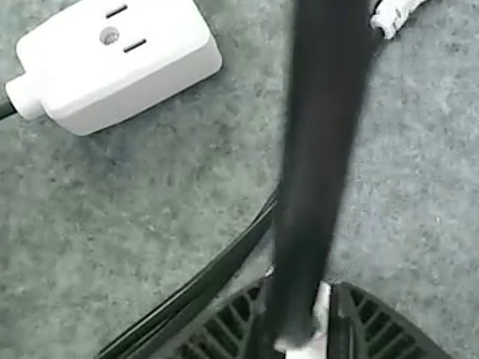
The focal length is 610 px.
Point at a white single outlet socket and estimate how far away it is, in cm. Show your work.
Position in the image: (115, 49)
Edge pixels: (14, 106), (199, 10)
Apparent span = √((199 - 14)² + (106 - 10)²) = 208 px
True span ≈ 5.5 cm
Distance from the camera = focal length × true span / apparent span = 610 × 5.5 / 208 = 16.1 cm
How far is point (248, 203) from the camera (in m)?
0.18
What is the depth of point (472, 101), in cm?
18.5
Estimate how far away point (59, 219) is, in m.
0.17
